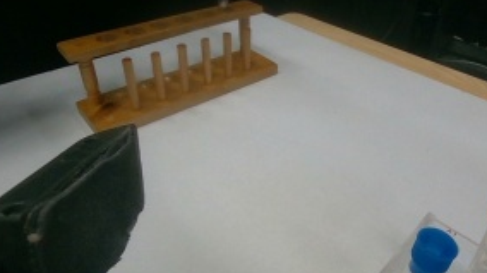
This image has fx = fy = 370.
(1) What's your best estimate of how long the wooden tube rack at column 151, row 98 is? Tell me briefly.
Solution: around 200 millimetres
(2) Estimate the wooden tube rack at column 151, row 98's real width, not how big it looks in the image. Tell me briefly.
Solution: It's about 105 millimetres across.
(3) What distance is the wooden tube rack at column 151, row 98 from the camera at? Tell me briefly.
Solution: It's about 419 millimetres away.
